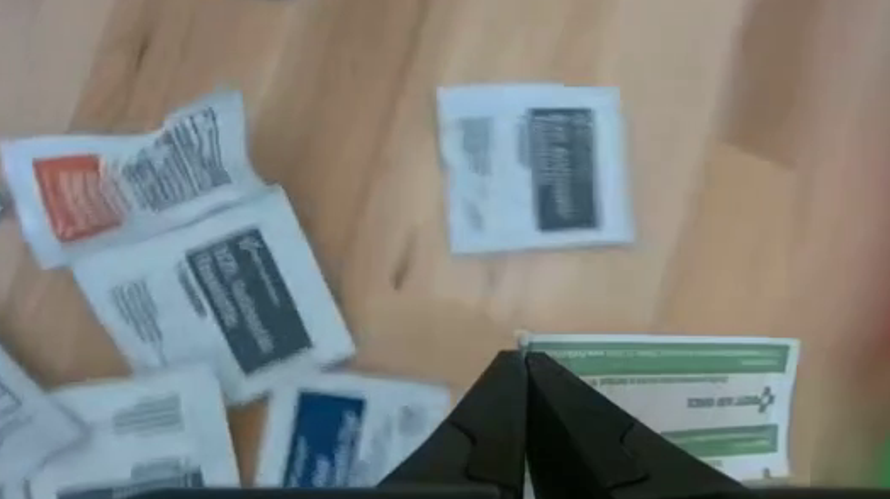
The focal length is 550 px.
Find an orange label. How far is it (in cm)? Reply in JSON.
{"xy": [84, 214], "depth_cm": 14.1}
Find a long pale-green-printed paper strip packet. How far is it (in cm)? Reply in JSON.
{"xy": [705, 386], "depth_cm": 17.8}
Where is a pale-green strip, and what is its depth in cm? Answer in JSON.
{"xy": [590, 358], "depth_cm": 17.0}
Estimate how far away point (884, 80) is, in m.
0.191
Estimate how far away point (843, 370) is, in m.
0.188
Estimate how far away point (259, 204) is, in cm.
14.9
